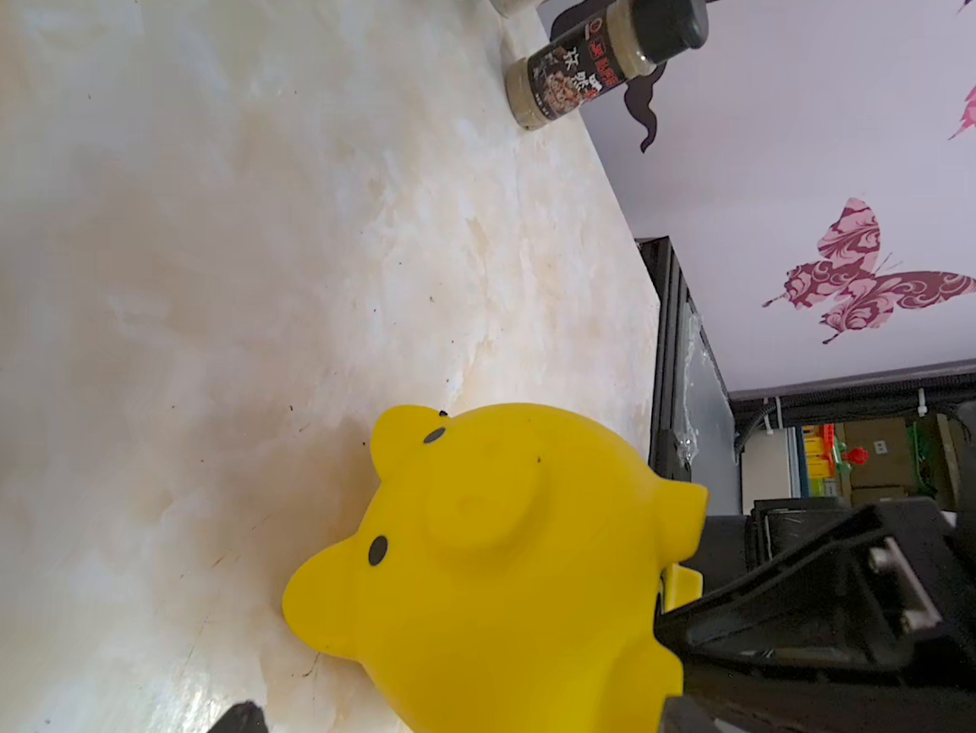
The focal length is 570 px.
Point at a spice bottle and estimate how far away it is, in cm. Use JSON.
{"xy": [616, 47], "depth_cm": 30.5}
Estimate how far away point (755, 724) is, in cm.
14.9
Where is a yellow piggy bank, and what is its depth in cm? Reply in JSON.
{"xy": [486, 594], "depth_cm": 14.0}
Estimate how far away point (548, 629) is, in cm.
13.7
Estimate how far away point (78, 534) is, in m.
0.131
